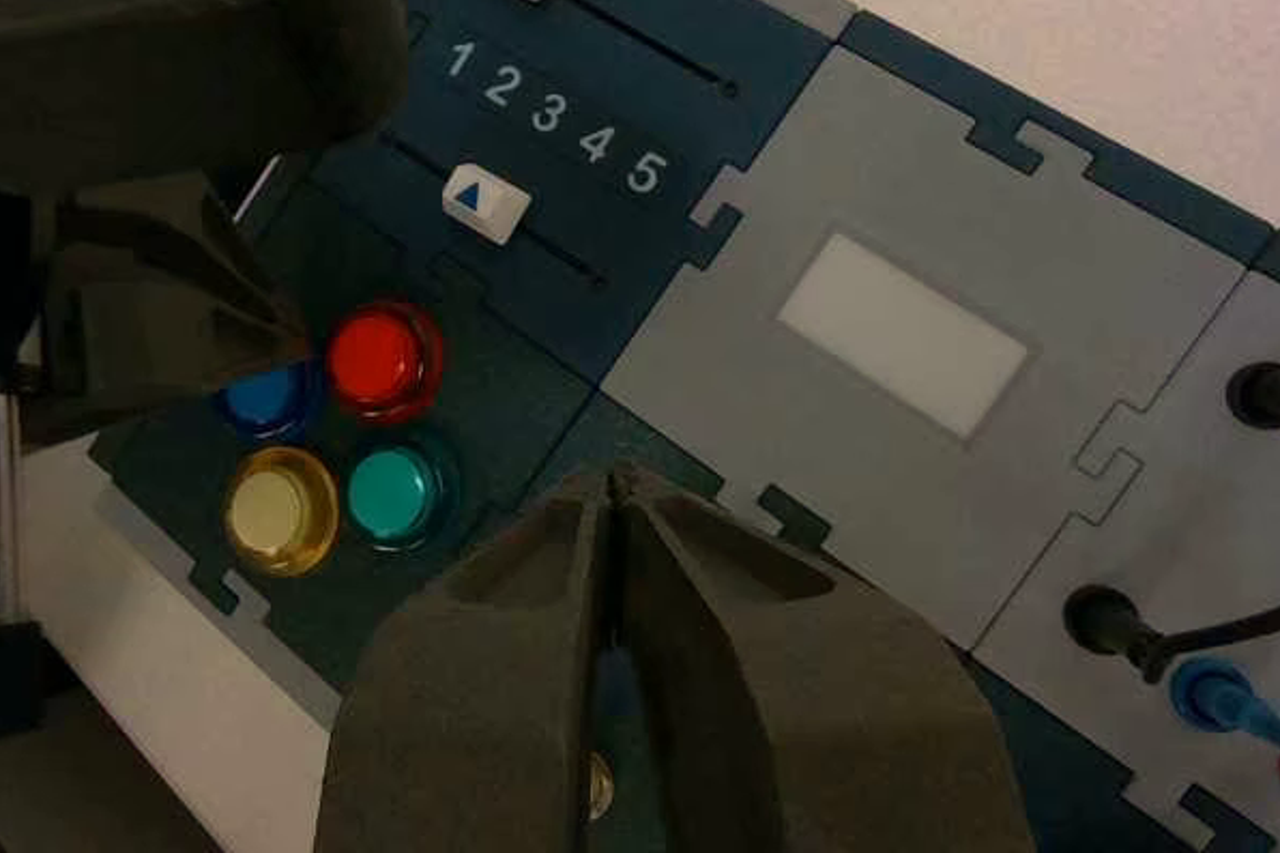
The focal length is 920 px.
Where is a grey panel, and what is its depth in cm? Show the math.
Location: (920, 308)
Opposite edges: (816, 510), (1041, 131)
Size in the image = √((1041 − 816)² + (510 − 131)²) = 441 px
Physical size ≈ 9.6 cm
Depth = focal length × physical size ÷ size in the image = 920 × 9.6 ÷ 441 = 20.0 cm
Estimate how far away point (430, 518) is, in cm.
21.9
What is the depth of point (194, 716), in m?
0.33
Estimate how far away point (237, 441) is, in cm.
24.2
